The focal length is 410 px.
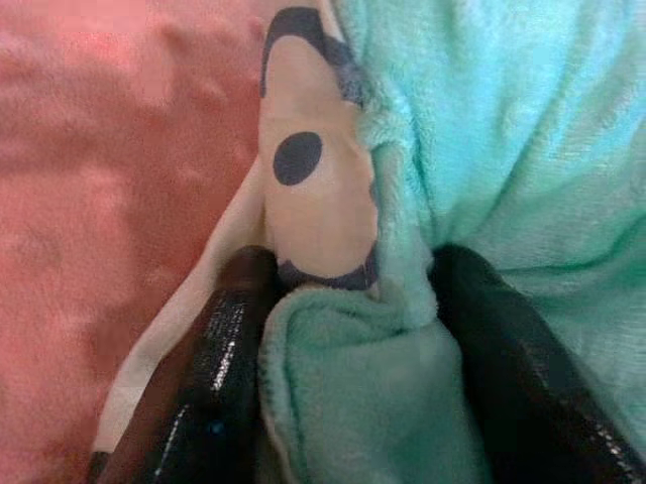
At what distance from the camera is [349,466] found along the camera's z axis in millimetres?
61

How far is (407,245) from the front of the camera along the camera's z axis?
2.85 inches

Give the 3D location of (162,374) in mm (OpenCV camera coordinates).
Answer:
(-28, 23, 69)

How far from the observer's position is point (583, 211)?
0.287 ft

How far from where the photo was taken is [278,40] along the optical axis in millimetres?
81

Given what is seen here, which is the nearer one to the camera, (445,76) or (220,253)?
(445,76)

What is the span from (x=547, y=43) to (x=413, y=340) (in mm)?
58

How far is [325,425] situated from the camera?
6.2 centimetres

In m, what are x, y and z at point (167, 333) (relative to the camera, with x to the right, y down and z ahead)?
(-0.035, 0.020, 0.089)

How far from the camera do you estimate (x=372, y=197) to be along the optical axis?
7.2 cm

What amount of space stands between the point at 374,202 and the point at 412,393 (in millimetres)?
33

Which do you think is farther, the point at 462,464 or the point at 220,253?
the point at 220,253

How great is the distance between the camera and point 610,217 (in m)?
0.091

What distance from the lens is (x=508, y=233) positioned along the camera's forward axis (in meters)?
0.090

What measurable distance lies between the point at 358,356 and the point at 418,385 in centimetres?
1.2

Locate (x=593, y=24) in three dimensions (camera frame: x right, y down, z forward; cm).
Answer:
(4.8, -3.9, 7.4)

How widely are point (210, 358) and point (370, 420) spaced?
0.027m

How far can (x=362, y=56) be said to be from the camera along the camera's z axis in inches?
2.73

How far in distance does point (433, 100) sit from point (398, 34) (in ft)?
0.042

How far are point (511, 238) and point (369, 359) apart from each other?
45 mm
